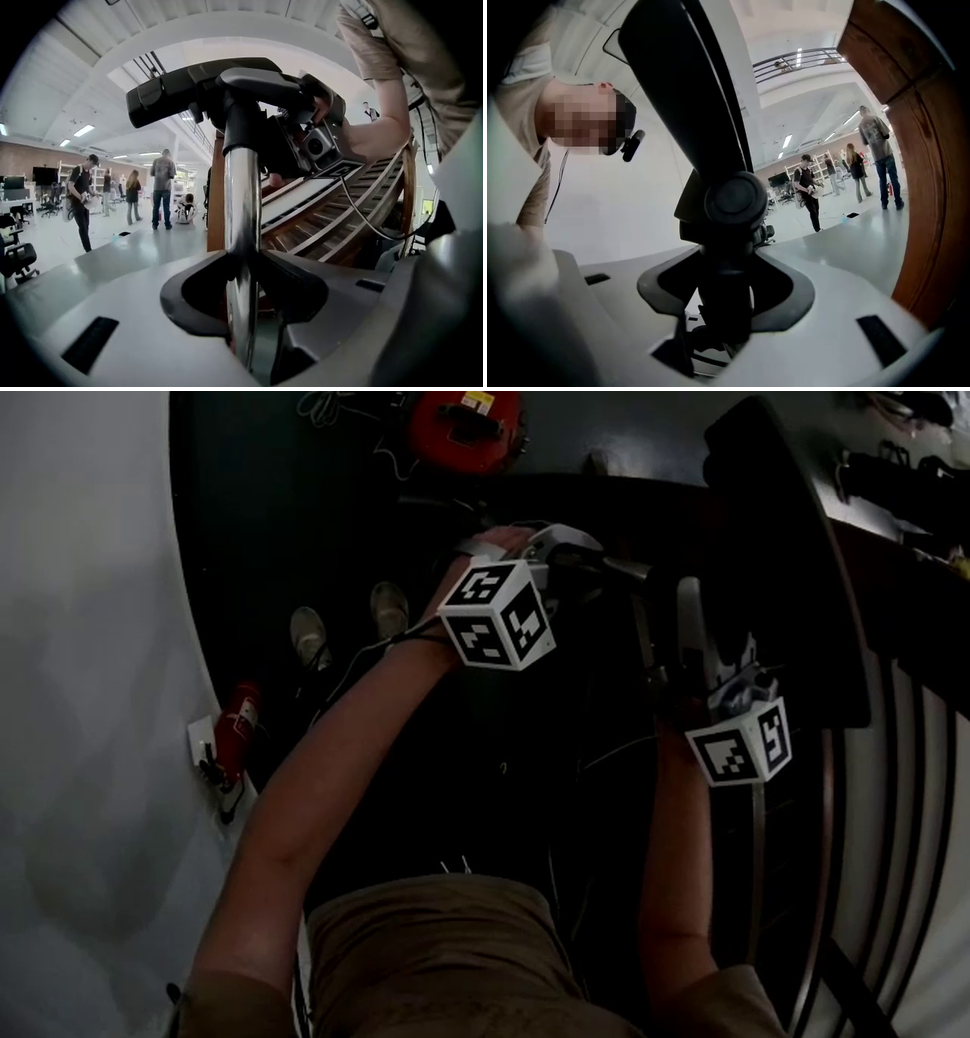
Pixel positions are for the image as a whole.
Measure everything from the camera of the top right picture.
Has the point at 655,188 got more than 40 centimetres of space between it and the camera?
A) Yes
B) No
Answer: A
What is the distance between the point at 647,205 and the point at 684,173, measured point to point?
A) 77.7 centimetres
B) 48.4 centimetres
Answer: A
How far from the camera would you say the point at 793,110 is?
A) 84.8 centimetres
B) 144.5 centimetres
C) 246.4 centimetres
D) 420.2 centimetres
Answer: C
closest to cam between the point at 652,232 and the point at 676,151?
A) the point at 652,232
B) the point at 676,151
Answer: A
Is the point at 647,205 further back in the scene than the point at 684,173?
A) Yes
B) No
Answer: B
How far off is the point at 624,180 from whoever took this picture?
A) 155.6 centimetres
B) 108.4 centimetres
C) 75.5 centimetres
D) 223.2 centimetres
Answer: C
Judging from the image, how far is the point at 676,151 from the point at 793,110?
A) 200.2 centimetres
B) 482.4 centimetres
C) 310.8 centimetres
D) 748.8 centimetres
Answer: C
